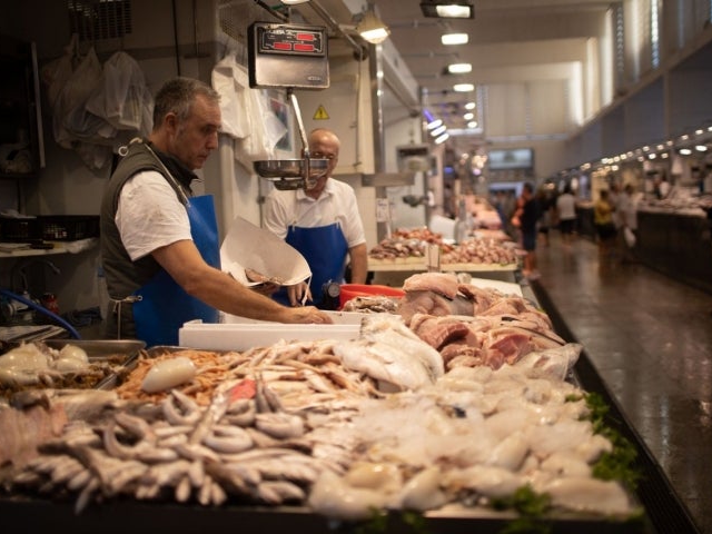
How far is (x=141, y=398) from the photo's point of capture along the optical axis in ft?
7.56

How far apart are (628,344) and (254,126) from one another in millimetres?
5474

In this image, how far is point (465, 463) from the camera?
181 centimetres

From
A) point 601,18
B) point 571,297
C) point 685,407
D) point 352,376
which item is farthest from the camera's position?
point 601,18

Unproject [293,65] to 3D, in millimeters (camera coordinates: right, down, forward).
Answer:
(-374, -1203, 4622)

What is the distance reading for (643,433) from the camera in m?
5.79

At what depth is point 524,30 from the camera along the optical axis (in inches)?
844

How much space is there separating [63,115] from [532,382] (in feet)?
14.1

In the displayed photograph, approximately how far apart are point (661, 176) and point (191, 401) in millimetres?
18381

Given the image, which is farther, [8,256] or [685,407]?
[685,407]

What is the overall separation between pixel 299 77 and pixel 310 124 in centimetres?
397

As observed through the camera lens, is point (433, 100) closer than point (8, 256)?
No

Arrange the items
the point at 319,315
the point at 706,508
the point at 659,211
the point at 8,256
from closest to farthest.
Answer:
the point at 319,315 → the point at 706,508 → the point at 8,256 → the point at 659,211

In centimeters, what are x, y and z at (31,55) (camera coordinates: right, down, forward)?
(-237, -155, 568)

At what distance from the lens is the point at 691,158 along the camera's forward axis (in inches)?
645

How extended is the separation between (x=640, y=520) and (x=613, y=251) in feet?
71.2

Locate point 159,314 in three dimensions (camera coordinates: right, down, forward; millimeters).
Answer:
(-898, 216, 3548)

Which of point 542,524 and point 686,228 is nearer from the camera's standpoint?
point 542,524

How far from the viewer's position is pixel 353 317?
3.48 meters

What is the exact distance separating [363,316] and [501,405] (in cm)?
128

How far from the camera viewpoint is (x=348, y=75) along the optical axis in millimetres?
8610

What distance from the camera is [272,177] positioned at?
4688mm

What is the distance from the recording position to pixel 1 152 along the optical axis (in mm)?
5625
